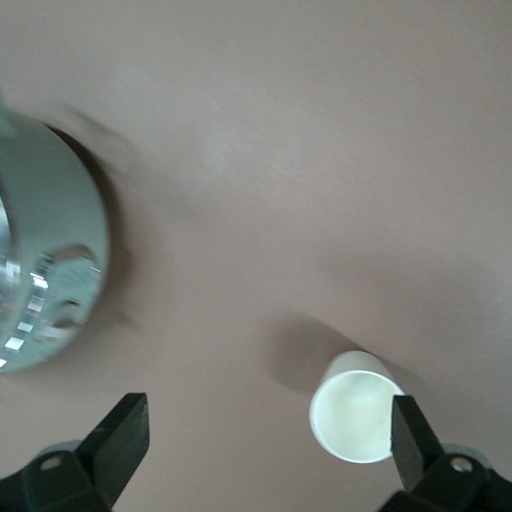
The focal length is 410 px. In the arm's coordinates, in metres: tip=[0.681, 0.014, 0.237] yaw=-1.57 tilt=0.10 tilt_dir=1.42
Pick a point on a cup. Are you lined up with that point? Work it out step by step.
Cup: pixel (338, 429)
Spot straight below the gripper: (308, 306)
Error right in the image ~ 0.028 m
Error up in the image ~ -0.095 m
Image right, in the arm's axes = (cos(yaw), sin(yaw)) = (cos(-1.57), sin(-1.57)) = (0.001, -1.000)
Image up, in the arm's axes = (-sin(yaw), cos(yaw)) = (1.000, 0.001)
Move = error right * image right + error up * image up = 0.028 * (0.001, -1.000) + (-0.095) * (1.000, 0.001) = (-0.095, -0.028) m
Goal = tip + move = (0.681, 0.014) + (-0.095, -0.028) = (0.586, -0.014) m
Distance to move = sqrt((-0.095)**2 + (-0.028)**2) = 0.099 m
Lined up (within 0.02 m)? 0.099 >= 0.02, so no
